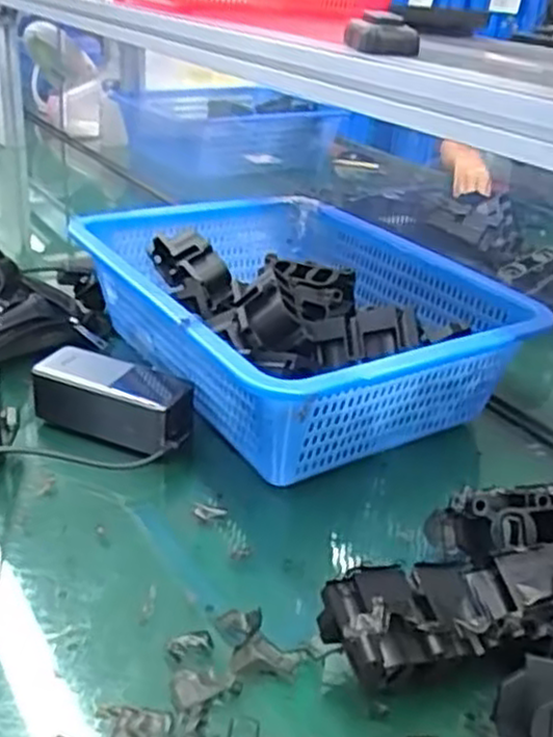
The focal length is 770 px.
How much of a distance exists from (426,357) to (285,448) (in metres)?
0.12

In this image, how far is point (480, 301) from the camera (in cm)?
71.4

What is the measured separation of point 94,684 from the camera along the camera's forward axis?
1.428ft

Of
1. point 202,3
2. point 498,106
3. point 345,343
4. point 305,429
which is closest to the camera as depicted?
point 498,106

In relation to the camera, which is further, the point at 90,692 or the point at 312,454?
the point at 312,454

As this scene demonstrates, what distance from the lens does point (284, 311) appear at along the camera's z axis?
25.49 inches

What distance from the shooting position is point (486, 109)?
1.666 feet

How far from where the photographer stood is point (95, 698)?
427 millimetres

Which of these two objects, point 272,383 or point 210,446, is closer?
point 272,383

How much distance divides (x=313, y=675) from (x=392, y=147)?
135.1 cm

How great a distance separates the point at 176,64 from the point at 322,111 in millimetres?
616

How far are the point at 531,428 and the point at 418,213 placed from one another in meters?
0.47

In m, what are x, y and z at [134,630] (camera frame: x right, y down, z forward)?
(-0.086, 0.158, 0.473)

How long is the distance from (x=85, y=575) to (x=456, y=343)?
315mm

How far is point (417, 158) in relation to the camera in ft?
4.99

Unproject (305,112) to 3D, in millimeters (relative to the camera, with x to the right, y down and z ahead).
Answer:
(56, -505, 1486)

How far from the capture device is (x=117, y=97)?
1564 millimetres

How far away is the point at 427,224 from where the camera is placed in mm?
1080

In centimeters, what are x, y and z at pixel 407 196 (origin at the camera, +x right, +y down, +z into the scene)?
(19.1, -24.9, 109.8)

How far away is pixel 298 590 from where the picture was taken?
0.51 meters

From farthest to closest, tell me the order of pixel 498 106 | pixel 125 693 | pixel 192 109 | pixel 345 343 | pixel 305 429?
pixel 192 109 > pixel 345 343 > pixel 305 429 > pixel 498 106 > pixel 125 693

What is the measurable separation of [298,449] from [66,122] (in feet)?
5.07

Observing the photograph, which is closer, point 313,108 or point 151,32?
point 151,32
